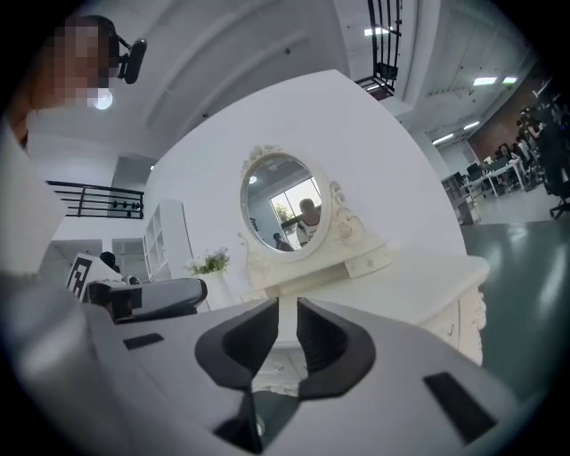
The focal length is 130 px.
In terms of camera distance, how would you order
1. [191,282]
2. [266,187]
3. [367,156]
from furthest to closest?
[266,187]
[367,156]
[191,282]

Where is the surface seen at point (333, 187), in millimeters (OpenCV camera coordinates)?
(225, -204, 607)

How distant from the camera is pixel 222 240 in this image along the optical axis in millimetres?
922

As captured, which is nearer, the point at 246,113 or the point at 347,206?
the point at 347,206

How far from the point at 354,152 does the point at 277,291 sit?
0.85 metres

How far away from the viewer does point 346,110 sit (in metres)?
0.60

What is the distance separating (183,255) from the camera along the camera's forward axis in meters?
1.03

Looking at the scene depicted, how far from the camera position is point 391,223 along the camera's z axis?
0.51 meters

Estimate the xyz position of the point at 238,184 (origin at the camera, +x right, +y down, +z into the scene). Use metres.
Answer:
(-0.326, -0.307, 0.855)

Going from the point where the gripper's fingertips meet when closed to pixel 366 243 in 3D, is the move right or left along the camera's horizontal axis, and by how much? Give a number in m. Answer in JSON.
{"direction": "right", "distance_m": 0.363}

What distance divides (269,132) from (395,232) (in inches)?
36.44

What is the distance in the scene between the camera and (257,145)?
0.79m

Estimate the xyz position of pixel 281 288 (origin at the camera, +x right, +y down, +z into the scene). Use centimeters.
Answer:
(-2.6, 32.7, 72.2)

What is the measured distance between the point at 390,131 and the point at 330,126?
333mm

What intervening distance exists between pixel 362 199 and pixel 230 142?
1.04 metres

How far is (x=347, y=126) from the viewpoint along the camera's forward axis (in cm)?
59.4

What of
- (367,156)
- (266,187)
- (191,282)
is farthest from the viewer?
(266,187)

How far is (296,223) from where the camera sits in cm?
71.6

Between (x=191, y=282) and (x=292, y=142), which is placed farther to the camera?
(x=292, y=142)

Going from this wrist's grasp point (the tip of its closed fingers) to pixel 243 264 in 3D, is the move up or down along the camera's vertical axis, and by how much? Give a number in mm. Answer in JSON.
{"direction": "down", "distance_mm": 181}

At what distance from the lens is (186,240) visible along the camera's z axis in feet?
3.55

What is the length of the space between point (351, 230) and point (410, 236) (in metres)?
0.28

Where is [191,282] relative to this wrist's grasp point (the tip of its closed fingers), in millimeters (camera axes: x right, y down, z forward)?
(-84, -3, 2)

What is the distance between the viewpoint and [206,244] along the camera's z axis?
98.8 centimetres

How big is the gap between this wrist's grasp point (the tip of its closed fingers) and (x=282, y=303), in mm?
695

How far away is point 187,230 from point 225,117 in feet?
3.75

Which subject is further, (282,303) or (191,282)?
(282,303)
